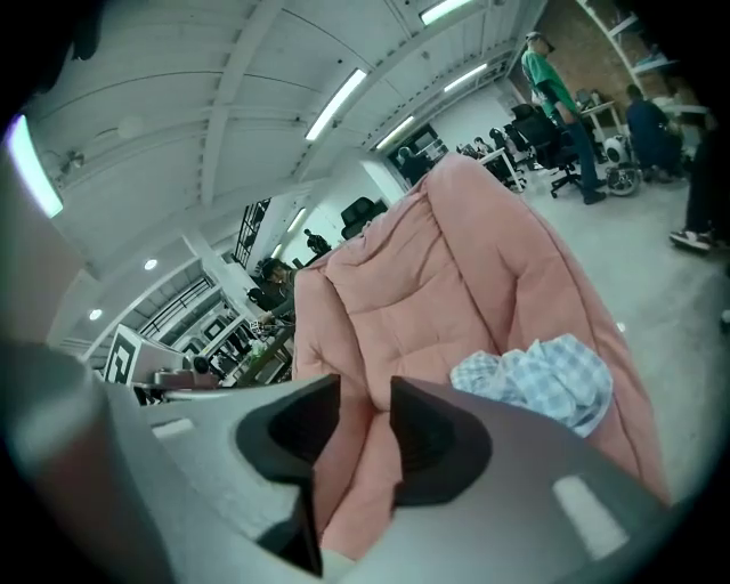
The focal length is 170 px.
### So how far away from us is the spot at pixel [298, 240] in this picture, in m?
Approx. 4.773 m.

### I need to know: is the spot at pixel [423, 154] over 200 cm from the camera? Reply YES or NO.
YES.

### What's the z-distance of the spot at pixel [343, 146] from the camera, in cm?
Approx. 327.6 cm.

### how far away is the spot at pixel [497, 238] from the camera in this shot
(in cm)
Approx. 23.5 cm.

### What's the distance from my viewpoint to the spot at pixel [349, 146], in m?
Approx. 3.436 m.

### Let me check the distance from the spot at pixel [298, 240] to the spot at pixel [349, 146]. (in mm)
Approx. 2890 mm.

